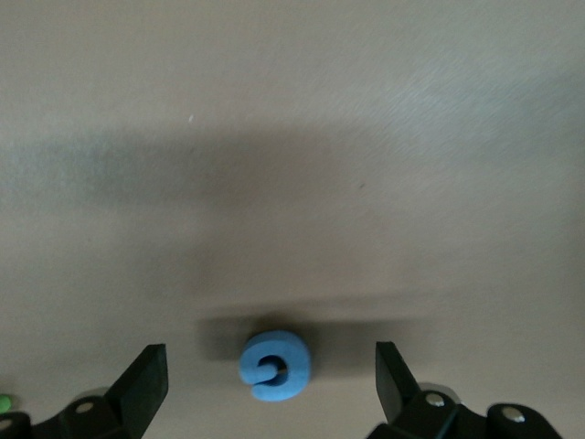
| the spot at pixel (201, 187) z-depth (cm) | 15 |
| the spot at pixel (303, 42) z-depth (cm) | 14 |
| the spot at pixel (481, 75) z-depth (cm) | 13 |
| the spot at pixel (442, 401) z-depth (cm) | 10 |
| the spot at pixel (327, 60) z-depth (cm) | 14 |
| the spot at pixel (312, 270) z-depth (cm) | 15 |
